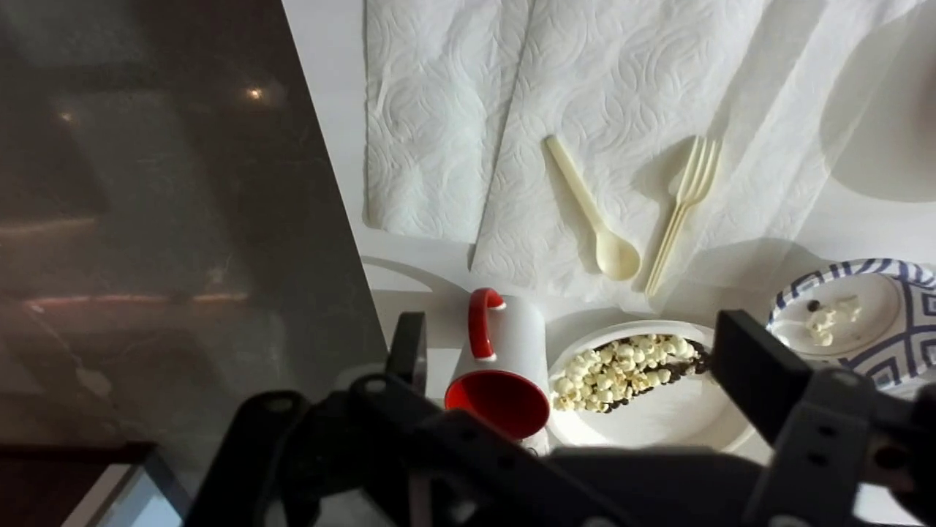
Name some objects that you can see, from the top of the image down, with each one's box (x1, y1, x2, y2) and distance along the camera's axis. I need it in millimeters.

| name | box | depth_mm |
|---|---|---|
| white paper towel | [472, 0, 919, 310] | 387 |
| white paper towel | [366, 0, 533, 243] | 402 |
| plastic spoon | [545, 135, 641, 281] | 464 |
| plastic fork | [646, 136, 721, 296] | 409 |
| blue patterned plate | [767, 258, 936, 388] | 464 |
| red and white mug | [445, 288, 550, 441] | 454 |
| popcorn | [835, 296, 861, 323] | 457 |
| popcorn | [807, 306, 837, 347] | 466 |
| white oval plate | [547, 321, 754, 452] | 565 |

